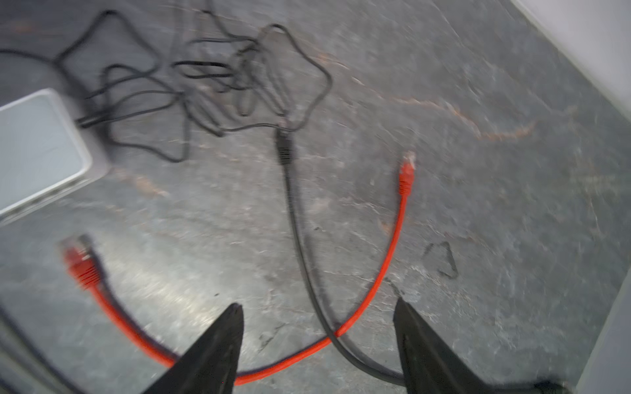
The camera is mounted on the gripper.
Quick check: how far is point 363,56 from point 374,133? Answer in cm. Roughly 7.9 centimetres in a straight line.
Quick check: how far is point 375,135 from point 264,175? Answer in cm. Roughly 12.4 centimetres in a straight line.
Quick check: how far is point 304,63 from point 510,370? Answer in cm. Roughly 39.9 centimetres in a straight line.
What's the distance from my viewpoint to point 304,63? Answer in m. 0.230 metres from the camera.
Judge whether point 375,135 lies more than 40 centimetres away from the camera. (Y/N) N
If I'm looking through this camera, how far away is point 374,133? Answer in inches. It's 9.4 inches away.
